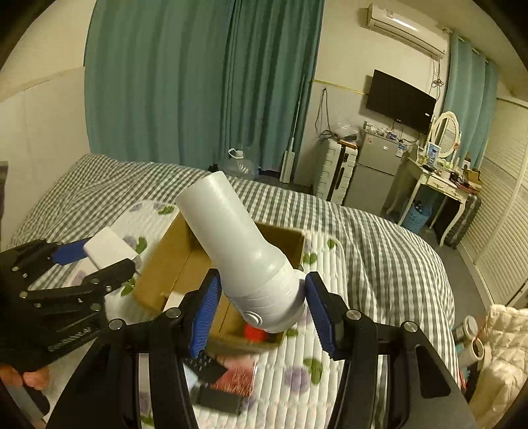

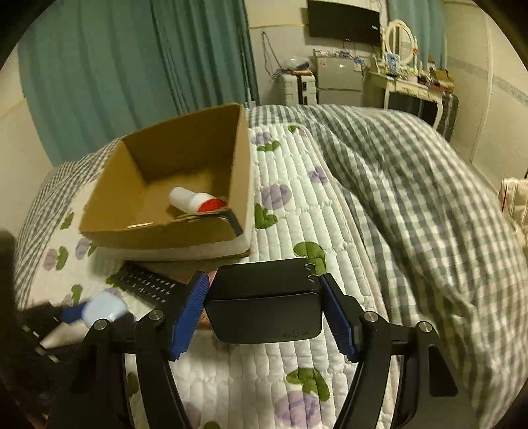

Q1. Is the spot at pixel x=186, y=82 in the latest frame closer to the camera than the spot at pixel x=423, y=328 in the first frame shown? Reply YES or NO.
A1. NO.

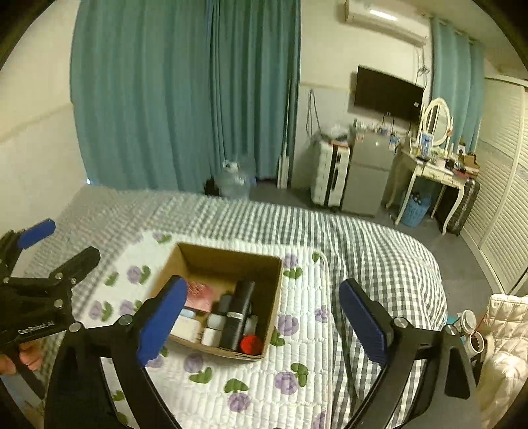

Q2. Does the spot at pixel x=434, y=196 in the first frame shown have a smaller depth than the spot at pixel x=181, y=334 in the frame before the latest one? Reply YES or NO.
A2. NO.

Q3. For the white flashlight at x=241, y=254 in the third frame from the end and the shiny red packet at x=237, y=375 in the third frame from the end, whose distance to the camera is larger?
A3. The shiny red packet.

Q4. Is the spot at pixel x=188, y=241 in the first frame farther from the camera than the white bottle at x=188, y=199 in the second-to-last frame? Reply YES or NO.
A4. YES.

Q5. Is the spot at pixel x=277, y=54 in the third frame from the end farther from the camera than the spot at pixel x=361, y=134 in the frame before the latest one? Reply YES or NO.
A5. YES.

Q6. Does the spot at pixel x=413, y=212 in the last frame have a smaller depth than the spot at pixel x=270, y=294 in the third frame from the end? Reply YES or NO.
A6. NO.

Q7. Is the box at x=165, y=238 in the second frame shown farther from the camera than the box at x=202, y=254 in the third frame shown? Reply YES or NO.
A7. NO.

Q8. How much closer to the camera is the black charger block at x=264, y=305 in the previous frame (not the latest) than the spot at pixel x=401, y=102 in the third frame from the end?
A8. 51.0 inches.

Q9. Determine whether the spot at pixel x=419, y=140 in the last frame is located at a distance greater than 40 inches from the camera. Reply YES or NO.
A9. YES.

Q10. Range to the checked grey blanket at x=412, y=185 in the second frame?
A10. About 7.8 inches.

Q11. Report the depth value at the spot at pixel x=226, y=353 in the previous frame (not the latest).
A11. About 7.2 inches.

